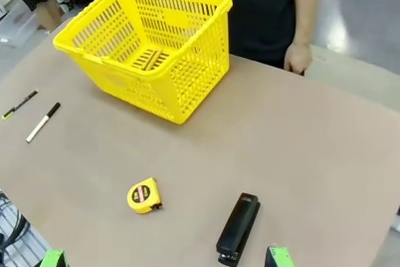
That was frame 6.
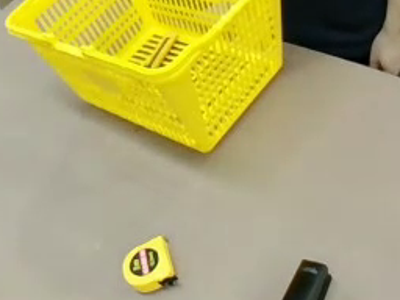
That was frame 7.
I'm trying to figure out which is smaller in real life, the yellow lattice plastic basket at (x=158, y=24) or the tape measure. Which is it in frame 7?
The tape measure.
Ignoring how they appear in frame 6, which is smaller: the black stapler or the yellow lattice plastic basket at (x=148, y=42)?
The black stapler.
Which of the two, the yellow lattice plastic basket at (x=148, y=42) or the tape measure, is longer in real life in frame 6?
The yellow lattice plastic basket.
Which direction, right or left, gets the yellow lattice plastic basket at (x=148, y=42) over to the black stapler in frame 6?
Right.
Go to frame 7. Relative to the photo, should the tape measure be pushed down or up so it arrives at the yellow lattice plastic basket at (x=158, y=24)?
Up.
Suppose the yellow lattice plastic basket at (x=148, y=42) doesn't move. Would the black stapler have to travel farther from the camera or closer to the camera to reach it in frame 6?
Farther.
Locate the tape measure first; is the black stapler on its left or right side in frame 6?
Right.
